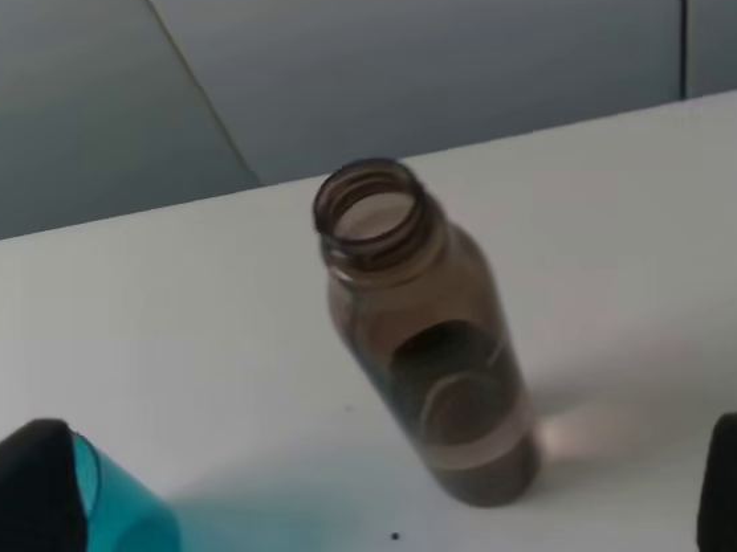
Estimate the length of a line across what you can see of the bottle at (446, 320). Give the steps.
Actual span ≈ 6.0 cm
Opposite edges: (367, 373), (495, 289)
Span in pixels = √((495 - 367)² + (373 - 289)²) = 153 px
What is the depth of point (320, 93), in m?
0.714
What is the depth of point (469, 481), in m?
0.384
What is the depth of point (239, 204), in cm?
58.5
